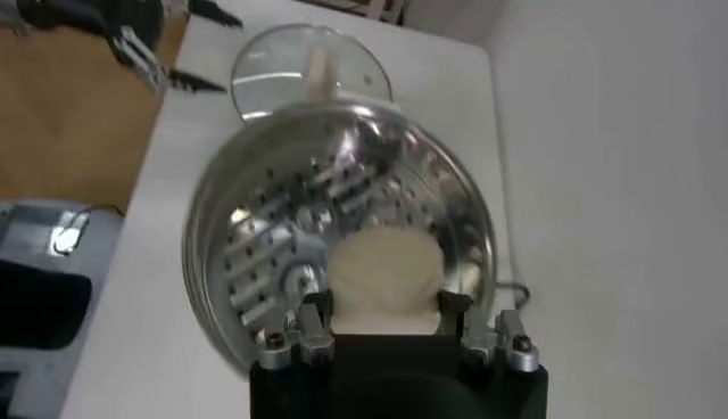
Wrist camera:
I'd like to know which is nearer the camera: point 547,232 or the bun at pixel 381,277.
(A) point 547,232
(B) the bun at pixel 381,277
(B) the bun at pixel 381,277
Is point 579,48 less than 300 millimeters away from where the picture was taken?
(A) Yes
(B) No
(B) No
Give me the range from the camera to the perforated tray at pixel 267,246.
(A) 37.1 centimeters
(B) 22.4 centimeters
(A) 37.1 centimeters
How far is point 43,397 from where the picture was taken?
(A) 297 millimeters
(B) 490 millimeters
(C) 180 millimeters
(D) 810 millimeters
(D) 810 millimeters
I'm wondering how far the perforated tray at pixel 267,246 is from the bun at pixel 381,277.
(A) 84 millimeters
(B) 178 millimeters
(B) 178 millimeters
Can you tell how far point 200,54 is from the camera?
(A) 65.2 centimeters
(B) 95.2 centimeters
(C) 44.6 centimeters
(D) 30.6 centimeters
(A) 65.2 centimeters
